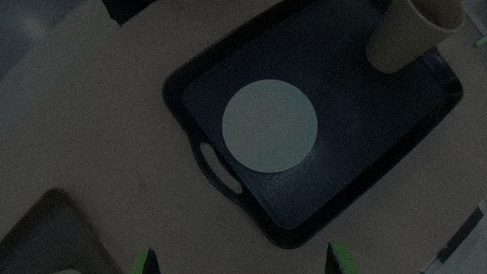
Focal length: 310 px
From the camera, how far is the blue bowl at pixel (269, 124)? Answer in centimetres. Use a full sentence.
The range from the camera to the blue bowl at pixel (269, 124) is 36.4 cm.
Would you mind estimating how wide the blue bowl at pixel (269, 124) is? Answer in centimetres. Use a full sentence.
The span of the blue bowl at pixel (269, 124) from edge to edge is 11.5 cm.
